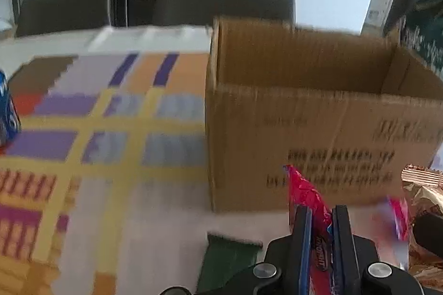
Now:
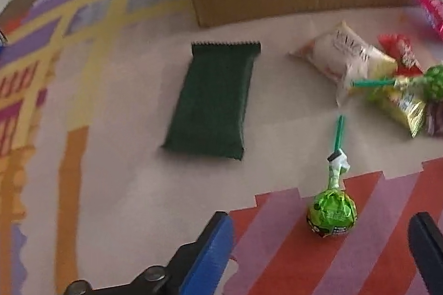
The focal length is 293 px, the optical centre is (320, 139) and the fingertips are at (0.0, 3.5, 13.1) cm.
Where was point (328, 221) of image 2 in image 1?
out of view
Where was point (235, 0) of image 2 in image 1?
[245, 200]
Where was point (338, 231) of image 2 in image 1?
out of view
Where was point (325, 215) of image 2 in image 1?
out of view
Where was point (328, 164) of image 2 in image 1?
out of view
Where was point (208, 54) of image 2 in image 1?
[221, 246]
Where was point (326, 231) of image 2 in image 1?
out of view
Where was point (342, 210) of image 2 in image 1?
out of view
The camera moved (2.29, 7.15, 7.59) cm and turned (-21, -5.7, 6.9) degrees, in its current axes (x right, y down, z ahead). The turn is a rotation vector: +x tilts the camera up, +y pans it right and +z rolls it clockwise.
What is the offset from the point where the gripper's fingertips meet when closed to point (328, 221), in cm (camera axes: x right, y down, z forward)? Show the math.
Match in image 1: out of view, so can't triangulate
Depth by eye: about 13.3 cm
Right of the camera = (x - centre x) * depth / focal length = (328 - 320) * 13.3 / 293 = 0.4 cm
Down from the camera = (y - centre y) * depth / focal length = (221 - 139) * 13.3 / 293 = 3.7 cm
From the fingertips = (right, down, depth) - fingertips = (0.4, 3.7, 13.3) - (0.0, 3.5, 13.1) = (0.4, 0.2, 0.2) cm
Between the fingers? yes
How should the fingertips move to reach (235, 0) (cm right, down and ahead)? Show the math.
Match in image 1: (245, 200)
Lens distortion: too large to triangulate
Depth by eye: about 20.3 cm
Right of the camera: about -6.6 cm
Down from the camera: about -10.8 cm
From the fingertips = (right, down, depth) - fingertips = (-6.6, -10.8, 20.3) - (0.0, 3.5, 13.1) = (-6.6, -14.3, 7.2) cm
Between the fingers? no
